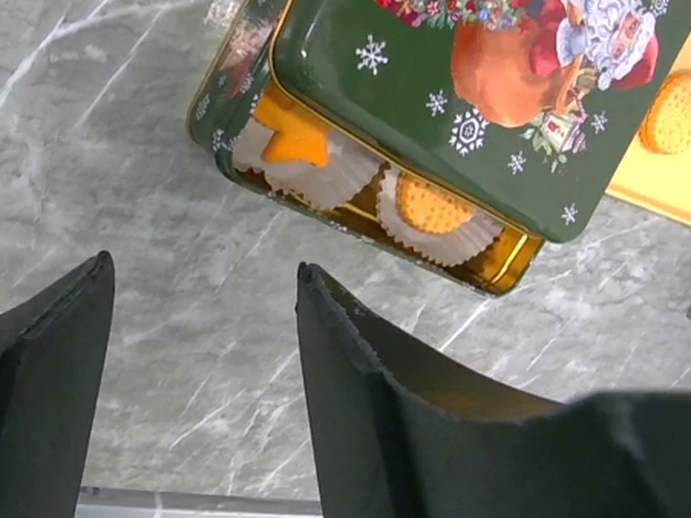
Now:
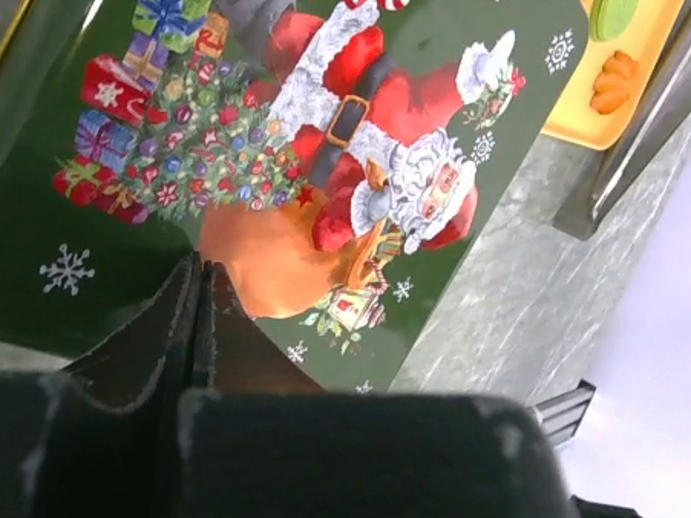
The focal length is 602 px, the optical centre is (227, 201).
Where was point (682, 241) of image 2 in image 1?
out of view
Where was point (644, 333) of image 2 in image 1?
out of view
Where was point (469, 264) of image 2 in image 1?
[576, 329]
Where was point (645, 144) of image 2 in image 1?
out of view
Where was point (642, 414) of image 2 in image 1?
out of view
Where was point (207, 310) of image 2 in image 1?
on the gripper
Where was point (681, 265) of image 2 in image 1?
out of view
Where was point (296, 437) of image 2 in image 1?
on the gripper
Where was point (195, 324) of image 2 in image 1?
on the gripper
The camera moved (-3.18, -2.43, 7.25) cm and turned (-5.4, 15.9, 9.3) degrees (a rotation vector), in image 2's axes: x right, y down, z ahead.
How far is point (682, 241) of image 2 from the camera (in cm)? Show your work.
In image 1: out of view, so can't triangulate
Depth by eye ≈ 66.1 cm
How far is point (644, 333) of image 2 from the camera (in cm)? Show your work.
In image 1: out of view, so can't triangulate
Depth by eye ≈ 68.4 cm
